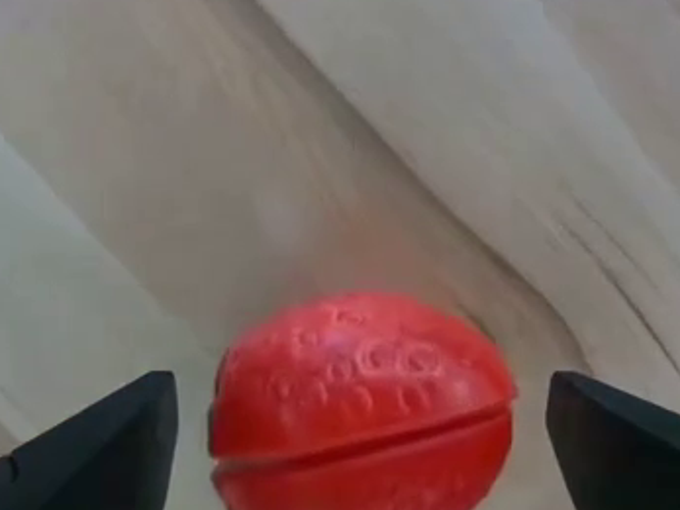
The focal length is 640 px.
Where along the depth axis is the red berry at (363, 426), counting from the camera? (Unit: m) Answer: 0.089 m from the camera.
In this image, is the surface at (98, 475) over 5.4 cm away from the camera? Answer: yes
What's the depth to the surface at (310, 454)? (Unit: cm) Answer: Somewhere near 9.0 cm.
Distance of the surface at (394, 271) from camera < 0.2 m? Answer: yes
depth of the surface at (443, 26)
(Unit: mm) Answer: 121 mm, roughly.
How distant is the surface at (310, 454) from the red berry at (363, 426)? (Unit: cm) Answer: Somewhere around 0.9 cm.
